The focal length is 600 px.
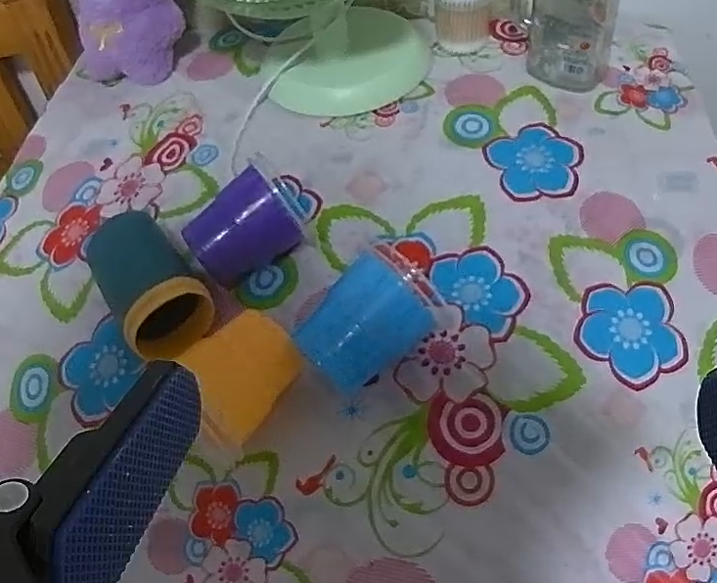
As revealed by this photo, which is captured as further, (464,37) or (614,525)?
(464,37)

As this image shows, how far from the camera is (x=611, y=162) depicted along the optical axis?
18.65 inches

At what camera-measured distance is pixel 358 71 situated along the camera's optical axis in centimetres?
55.0

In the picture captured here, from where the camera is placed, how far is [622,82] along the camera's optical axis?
1.738 feet

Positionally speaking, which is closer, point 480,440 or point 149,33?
point 480,440

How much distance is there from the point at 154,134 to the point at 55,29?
242 mm

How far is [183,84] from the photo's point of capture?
607 mm

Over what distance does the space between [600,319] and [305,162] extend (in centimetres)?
27.8

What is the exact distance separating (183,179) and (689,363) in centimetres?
43.9

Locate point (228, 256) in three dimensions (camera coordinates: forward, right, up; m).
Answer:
(0.417, -0.091, 0.023)

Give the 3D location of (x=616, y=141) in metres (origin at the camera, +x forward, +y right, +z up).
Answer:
(0.486, 0.228, 0.130)

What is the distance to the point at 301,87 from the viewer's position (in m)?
0.551

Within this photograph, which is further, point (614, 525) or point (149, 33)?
point (149, 33)

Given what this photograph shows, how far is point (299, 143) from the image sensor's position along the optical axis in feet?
1.741

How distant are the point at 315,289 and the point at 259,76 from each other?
279mm

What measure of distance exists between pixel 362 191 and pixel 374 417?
19.5 centimetres

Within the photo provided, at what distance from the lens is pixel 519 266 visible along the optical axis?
42.9 centimetres

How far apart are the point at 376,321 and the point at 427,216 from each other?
14.1 centimetres

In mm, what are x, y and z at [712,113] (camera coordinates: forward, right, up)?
(691, 479, 231)

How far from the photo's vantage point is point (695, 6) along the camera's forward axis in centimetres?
56.5

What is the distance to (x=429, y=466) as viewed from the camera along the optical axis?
357 mm

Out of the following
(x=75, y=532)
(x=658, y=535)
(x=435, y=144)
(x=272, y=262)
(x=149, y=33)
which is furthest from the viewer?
(x=149, y=33)

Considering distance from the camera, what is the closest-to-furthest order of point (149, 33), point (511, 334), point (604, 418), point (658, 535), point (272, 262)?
point (658, 535), point (604, 418), point (511, 334), point (272, 262), point (149, 33)
